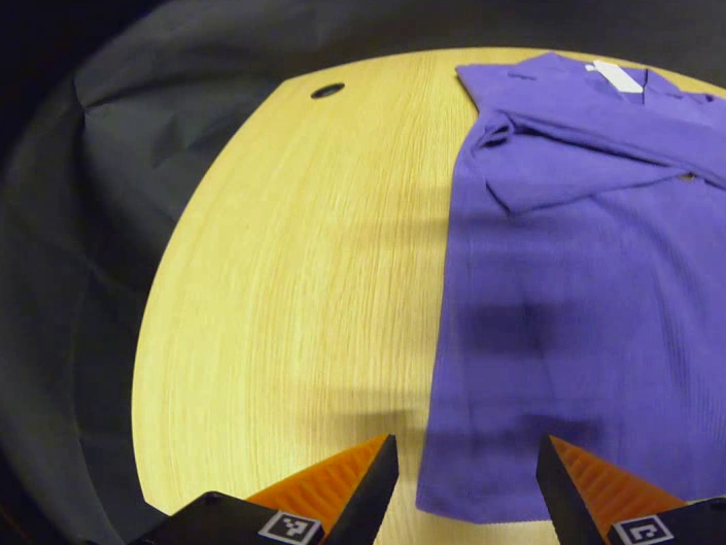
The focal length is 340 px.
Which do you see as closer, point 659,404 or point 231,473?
point 659,404

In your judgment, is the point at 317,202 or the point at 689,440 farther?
the point at 317,202

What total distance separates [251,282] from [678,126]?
20.28 inches

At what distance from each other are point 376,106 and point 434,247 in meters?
0.282

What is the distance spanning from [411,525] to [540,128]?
1.304ft

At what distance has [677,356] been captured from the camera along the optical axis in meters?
0.129

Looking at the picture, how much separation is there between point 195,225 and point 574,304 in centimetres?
41.7

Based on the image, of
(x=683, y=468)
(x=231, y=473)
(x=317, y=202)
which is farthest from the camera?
(x=317, y=202)

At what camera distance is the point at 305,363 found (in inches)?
9.05

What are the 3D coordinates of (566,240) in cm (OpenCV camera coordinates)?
(14.3, -3.1, 20.2)

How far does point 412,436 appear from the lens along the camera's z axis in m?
0.177

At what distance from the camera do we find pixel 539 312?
7.24 inches

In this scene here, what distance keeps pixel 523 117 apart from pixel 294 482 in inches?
15.15

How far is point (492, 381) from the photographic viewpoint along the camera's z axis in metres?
0.173

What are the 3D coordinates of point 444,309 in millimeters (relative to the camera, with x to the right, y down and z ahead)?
(53, 28, 210)

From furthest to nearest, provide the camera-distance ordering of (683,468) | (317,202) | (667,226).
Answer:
1. (317,202)
2. (667,226)
3. (683,468)

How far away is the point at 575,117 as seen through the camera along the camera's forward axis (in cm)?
27.2

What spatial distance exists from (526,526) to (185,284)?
38.5 centimetres

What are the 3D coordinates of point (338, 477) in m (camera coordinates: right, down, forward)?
(-0.015, 0.083, 0.099)

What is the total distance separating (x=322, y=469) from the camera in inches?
4.17

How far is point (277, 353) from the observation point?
0.242 m

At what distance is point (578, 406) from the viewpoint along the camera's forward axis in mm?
144

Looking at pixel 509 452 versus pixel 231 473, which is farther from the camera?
pixel 231 473
